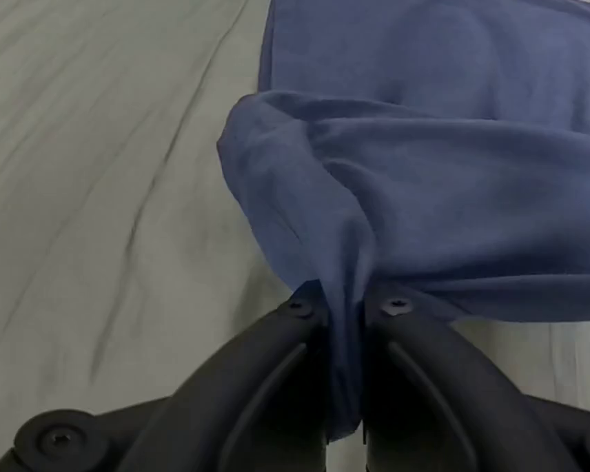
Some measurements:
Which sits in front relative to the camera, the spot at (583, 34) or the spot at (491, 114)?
The spot at (491, 114)
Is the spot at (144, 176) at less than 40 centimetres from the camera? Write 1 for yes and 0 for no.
1
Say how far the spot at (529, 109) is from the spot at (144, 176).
About 23.9 centimetres
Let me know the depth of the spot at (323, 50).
About 24.3 centimetres
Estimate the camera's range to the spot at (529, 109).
About 21.3 centimetres
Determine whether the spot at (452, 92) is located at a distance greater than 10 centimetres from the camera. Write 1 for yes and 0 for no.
1
